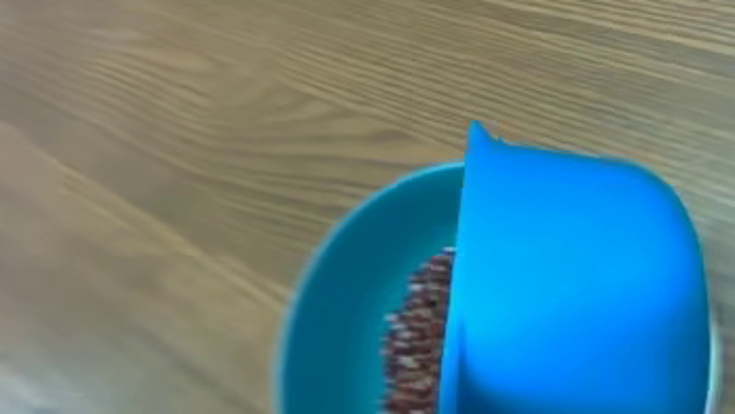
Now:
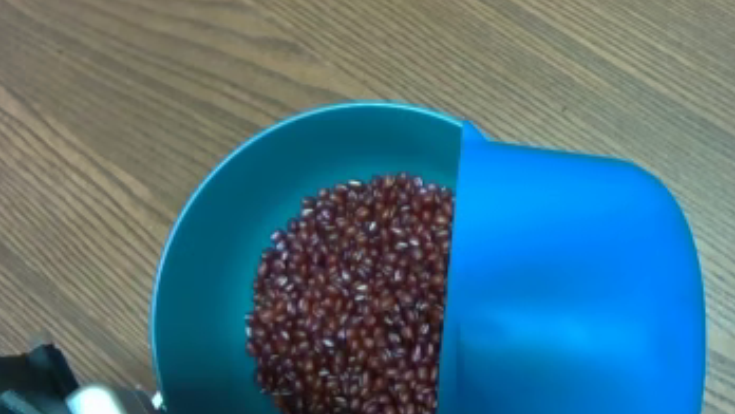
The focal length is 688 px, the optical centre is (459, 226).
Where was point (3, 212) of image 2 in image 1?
[200, 343]
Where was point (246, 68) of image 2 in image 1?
[360, 166]
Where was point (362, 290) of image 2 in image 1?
hidden
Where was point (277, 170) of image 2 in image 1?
[371, 256]
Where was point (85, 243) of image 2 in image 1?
[262, 357]
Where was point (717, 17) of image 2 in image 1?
out of view
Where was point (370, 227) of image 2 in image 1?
hidden
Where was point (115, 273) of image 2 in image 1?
hidden
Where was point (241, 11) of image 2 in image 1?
[348, 116]
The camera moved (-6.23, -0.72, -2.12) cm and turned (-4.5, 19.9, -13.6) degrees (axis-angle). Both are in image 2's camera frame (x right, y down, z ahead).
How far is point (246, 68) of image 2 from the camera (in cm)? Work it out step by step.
Same point in image 1: (360, 166)
Lens distortion: small
Corrected for the turn = (360, 166) rotated by (4.5, -19.9, 13.6) degrees = (119, 45)
Shift in x = 119 - 246 = -127 px
Pixels from centre = 119 - 459 = -340 px
Depth = (focal length * move right - pixels from centre * move ahead) / shift = (688 * (-6.23) - (-340) * (-2.12)) / (-127) = (-4286.24 - 720.8) / (-127) = -5007.04 / (-127) = 39.4 cm
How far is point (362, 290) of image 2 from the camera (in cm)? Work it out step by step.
Same point in image 1: hidden, so can't triangulate
Depth ~ 31.7 cm
